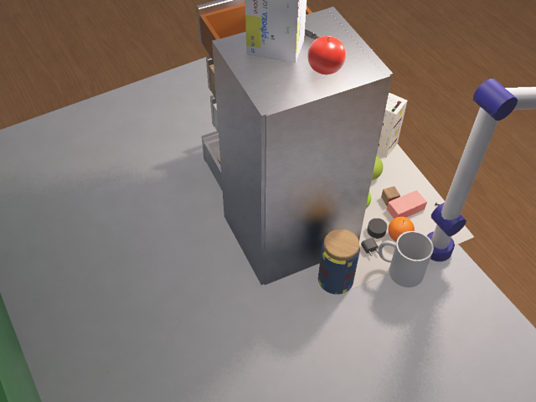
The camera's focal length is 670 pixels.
Let me know the depth of the mug seen at [405, 266]. (Unit: m) Leave out the unit. 1.49
Quick one: depth of the block seen at [406, 205] (m)? Leave out the unit. 1.67
How much distance lies between the mug seen at [405, 266] and the cap seen at [377, 228], point to point (m)? Leave out the unit. 0.17
Distance from camera: which is greater, point [378, 170] or point [212, 75]? point [378, 170]
